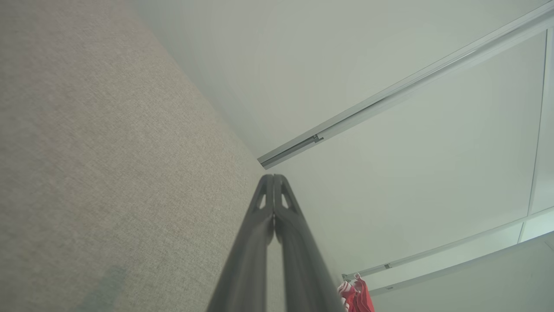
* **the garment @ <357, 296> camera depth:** 0.514m
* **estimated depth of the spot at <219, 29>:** 0.546m
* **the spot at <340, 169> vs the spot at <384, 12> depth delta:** 0.300m
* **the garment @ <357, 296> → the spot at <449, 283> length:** 0.933m
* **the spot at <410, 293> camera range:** 1.106m
